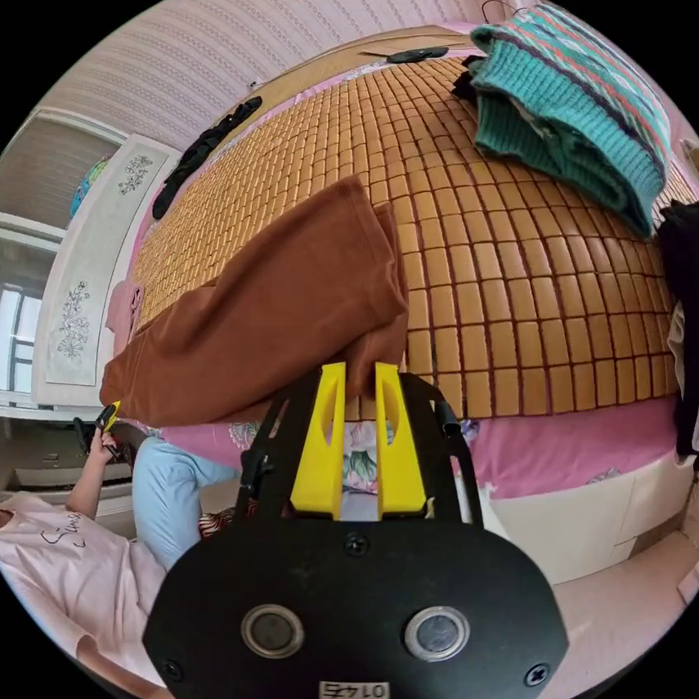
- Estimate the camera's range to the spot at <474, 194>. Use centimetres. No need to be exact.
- ~17 centimetres.
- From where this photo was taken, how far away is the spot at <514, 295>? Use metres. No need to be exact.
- ~0.15 metres.
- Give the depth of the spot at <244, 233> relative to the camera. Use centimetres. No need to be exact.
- ~34 centimetres.
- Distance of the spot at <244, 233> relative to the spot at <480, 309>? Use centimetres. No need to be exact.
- ~37 centimetres.
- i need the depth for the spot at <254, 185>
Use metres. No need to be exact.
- ~0.36 metres.
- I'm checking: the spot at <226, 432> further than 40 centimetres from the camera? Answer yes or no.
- No.
